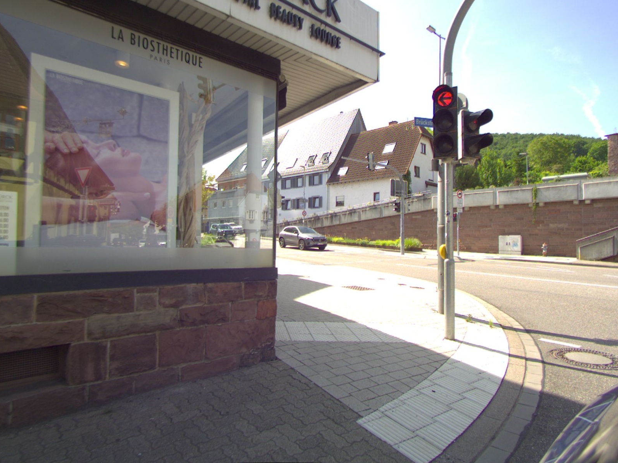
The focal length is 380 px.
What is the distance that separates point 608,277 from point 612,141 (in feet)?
68.4

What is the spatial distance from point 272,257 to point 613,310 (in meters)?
13.8

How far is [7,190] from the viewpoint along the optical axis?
9.73 feet

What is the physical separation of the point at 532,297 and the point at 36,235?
9.61 meters

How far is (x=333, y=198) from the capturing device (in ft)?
154

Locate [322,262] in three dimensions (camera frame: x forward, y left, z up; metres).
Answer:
(17.53, -0.60, -1.36)

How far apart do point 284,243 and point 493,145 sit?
34625 mm

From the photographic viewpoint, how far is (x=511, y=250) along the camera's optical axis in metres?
28.3

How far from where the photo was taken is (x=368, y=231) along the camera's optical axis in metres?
37.7

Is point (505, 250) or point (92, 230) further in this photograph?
point (505, 250)

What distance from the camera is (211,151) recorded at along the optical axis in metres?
7.80

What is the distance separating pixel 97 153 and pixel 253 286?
5.80m

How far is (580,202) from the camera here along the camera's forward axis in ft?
85.6

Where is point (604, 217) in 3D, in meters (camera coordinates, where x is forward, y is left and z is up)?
(25.14, -18.16, 0.86)

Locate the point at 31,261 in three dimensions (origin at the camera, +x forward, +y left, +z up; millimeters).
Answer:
(2688, 2052, -212)

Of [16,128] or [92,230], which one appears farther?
[92,230]

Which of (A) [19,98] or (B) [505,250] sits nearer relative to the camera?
(A) [19,98]

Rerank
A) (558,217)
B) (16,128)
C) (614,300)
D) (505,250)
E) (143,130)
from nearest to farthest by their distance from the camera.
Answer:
1. (16,128)
2. (143,130)
3. (614,300)
4. (558,217)
5. (505,250)

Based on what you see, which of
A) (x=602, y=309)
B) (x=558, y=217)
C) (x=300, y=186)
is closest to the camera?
(x=602, y=309)

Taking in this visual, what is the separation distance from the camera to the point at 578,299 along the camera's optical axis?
29.4 feet

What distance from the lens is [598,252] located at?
2292 centimetres

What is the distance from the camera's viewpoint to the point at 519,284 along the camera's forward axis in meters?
11.4

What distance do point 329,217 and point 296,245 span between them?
50.0 ft
